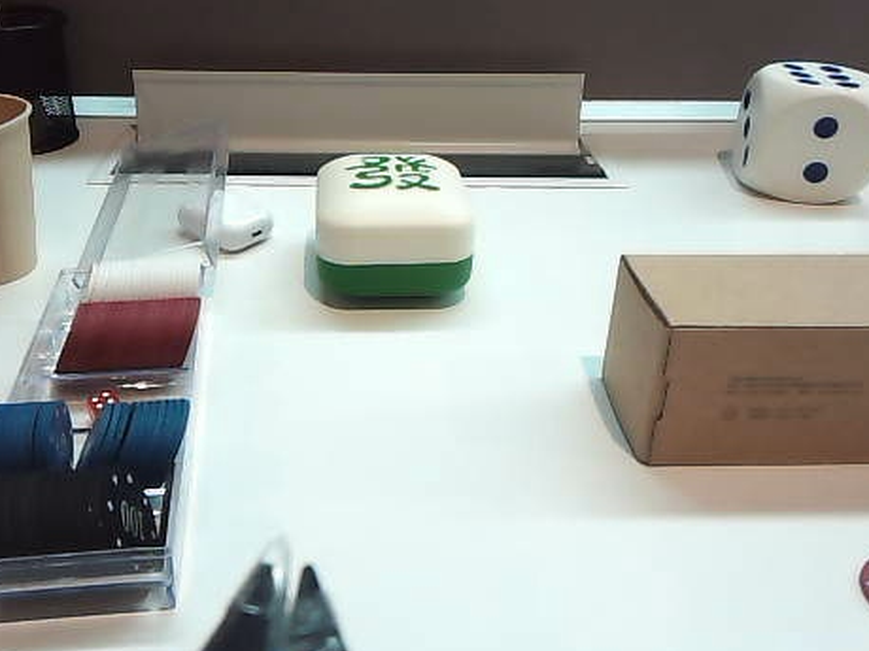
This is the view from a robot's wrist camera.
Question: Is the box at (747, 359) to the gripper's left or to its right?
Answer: Right

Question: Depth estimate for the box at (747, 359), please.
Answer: Approx. 33.8 centimeters

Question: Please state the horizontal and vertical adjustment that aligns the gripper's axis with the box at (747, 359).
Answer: Right 15.7 centimeters, down 12.0 centimeters

